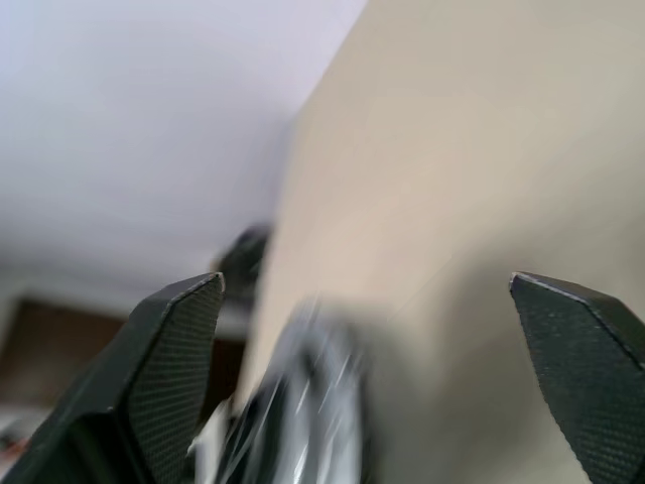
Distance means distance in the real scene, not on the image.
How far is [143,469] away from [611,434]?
0.076 meters

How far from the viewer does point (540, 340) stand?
0.088 meters

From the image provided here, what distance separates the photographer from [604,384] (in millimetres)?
67

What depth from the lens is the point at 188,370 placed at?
7.8 cm

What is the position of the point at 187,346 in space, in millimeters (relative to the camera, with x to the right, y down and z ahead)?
(-26, 20, 78)

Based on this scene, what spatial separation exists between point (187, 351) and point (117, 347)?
16 mm

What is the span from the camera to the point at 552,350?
0.272ft

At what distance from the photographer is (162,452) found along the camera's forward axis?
0.065m

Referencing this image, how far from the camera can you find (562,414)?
0.259ft

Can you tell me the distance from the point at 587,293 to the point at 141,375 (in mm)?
81

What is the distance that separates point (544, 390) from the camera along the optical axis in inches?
3.38

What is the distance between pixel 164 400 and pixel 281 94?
33.65 inches

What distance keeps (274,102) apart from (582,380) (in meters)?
0.874

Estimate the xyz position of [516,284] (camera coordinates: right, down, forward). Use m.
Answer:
(0.049, 0.010, 0.098)

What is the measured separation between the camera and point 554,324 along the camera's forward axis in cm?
8.2

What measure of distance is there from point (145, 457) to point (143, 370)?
13 millimetres

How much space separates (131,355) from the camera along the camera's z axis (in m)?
0.062

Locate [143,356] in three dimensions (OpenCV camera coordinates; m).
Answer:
(-0.027, 0.018, 0.061)
